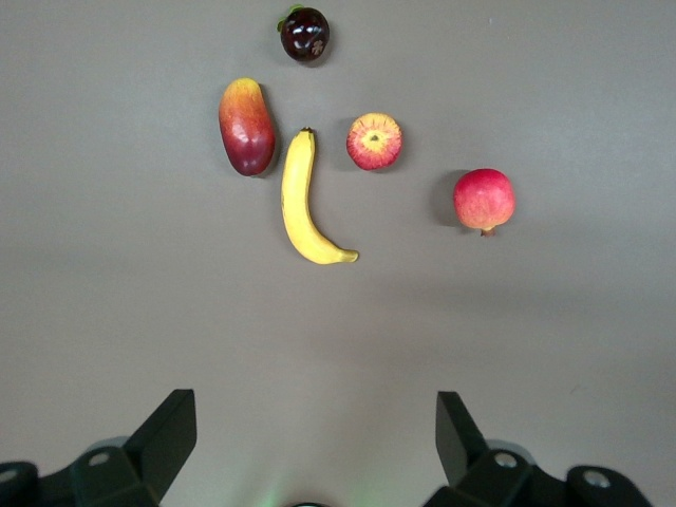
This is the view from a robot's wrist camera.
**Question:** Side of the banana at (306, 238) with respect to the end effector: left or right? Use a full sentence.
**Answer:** In the photo, the banana at (306, 238) is found to the left of the gripper.

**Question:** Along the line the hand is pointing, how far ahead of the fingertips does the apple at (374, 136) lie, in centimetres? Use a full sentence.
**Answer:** Depth-wise, along the approach, the apple at (374, 136) lies in front of the fingers by 34.5 centimetres.

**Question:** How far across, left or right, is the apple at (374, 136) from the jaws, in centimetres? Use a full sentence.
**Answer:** The side-to-side move that centers the gripper on the apple at (374, 136) is 4.9 centimetres right.

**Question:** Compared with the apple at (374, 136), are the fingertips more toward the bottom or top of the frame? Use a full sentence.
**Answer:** The fingertips are nearer the bottom of the frame than the apple at (374, 136).

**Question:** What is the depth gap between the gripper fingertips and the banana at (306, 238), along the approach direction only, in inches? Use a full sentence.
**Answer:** The gripper's remaining advance to be level with the banana at (306, 238) is 15.5 inches.

